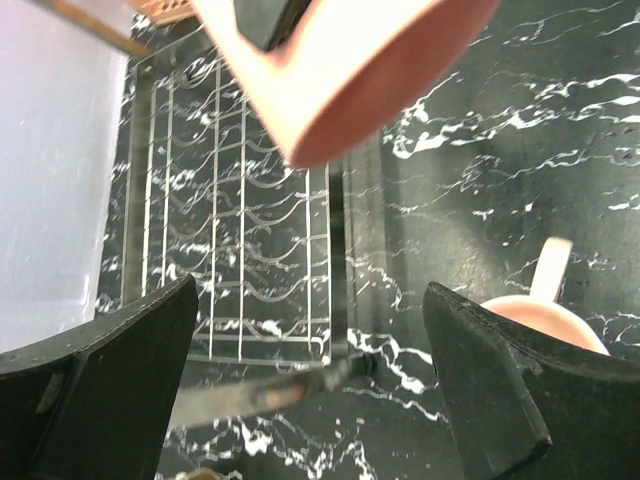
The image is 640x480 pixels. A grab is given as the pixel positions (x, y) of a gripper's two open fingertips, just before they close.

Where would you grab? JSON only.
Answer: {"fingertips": [[229, 345], [243, 454]]}

